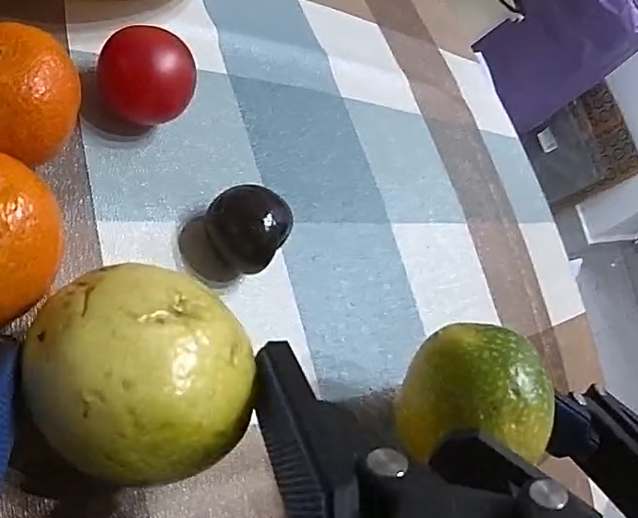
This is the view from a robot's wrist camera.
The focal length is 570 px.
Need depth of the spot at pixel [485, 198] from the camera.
39.3 cm or so.
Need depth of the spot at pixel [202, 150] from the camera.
23.3 cm or so.
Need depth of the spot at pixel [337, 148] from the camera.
29.6 cm or so.
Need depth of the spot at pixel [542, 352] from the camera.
37.4 cm or so.
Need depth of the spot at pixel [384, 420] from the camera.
24.6 cm or so.
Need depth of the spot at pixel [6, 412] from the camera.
9.5 cm or so.
